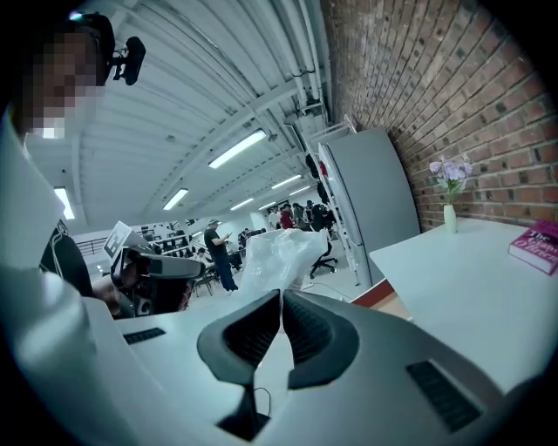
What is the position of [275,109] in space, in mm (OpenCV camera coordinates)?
(-69, -2064, 1928)

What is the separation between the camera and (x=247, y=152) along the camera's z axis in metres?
2.959

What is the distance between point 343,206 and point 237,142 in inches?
80.27

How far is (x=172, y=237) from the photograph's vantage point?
3868mm

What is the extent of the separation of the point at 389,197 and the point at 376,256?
1.926ft

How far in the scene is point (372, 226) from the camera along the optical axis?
0.894m

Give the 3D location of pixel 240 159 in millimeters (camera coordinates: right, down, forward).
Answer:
(-1019, -1655, 3125)

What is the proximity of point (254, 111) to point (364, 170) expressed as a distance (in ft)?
6.027

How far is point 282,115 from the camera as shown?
2.130 meters

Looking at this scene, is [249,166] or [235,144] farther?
[249,166]

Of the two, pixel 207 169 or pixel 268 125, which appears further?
pixel 207 169

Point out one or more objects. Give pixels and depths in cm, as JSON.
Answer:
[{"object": "drawer", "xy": [377, 297], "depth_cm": 56.8}]

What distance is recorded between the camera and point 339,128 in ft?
4.673

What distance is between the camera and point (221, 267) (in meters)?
2.332

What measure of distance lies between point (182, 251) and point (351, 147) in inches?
207.41

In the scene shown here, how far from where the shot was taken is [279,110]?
1974mm

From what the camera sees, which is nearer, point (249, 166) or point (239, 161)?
point (239, 161)

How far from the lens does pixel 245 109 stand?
1676mm
